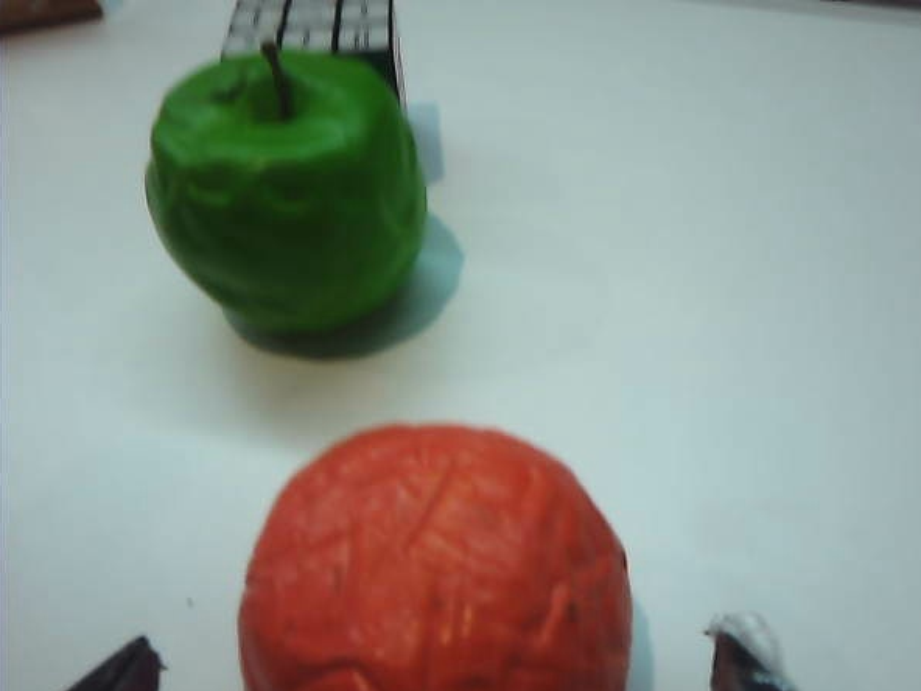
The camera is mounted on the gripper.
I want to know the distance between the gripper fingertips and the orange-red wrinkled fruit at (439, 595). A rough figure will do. 1 cm.
